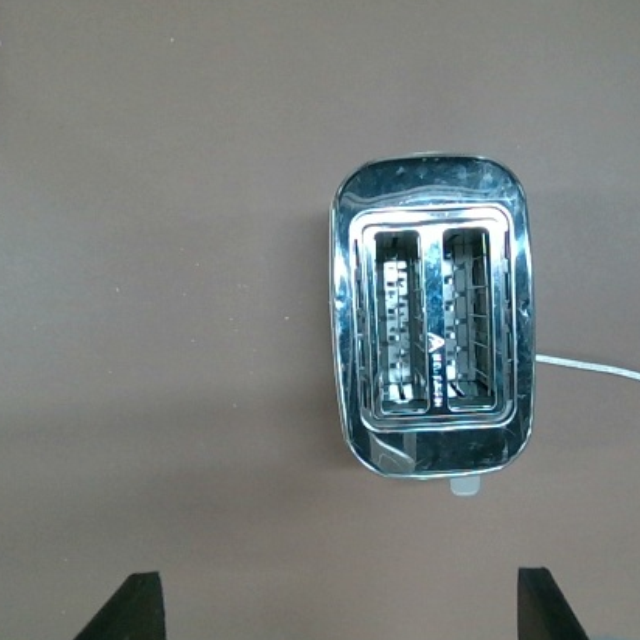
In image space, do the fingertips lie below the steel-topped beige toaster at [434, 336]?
yes
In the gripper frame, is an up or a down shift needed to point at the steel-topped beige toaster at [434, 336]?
up
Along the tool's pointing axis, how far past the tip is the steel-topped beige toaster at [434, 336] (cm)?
30.2
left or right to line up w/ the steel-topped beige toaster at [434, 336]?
right
